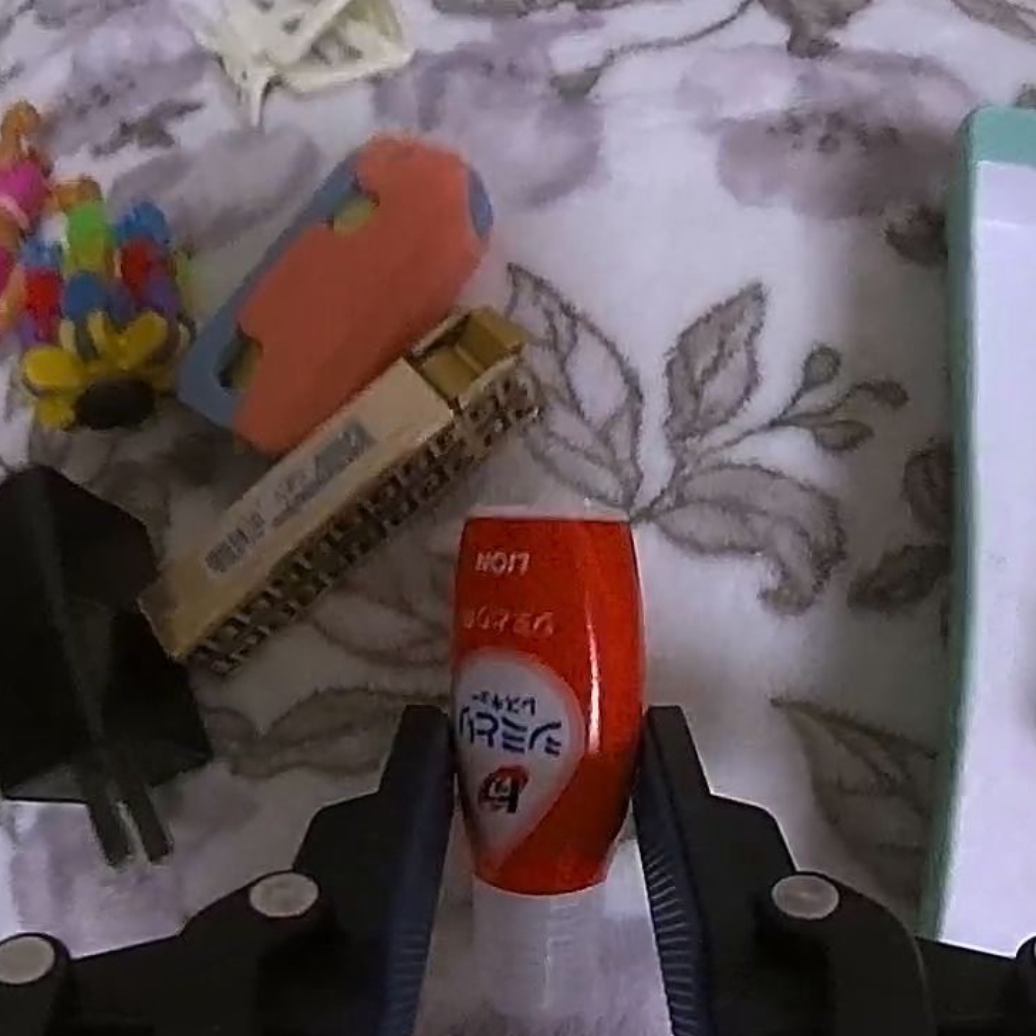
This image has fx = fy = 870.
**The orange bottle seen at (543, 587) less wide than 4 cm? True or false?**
true

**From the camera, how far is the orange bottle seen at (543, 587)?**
110 mm

